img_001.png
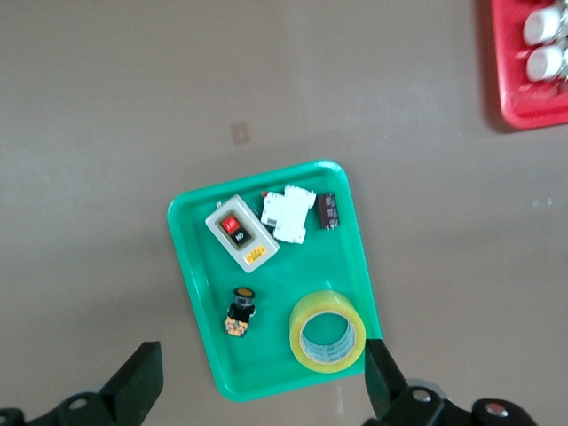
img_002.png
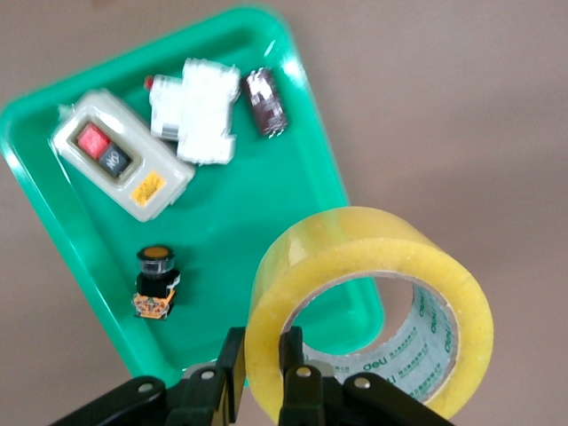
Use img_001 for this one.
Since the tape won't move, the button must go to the right in the image to meet it.
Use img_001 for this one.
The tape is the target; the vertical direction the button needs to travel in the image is down.
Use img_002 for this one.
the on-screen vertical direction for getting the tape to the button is up
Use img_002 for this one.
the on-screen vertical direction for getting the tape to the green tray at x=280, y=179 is up
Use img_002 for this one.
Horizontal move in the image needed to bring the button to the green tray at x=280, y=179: right.
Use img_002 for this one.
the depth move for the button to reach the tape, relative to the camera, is closer
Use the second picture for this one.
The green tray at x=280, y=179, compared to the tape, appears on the left side in the image.
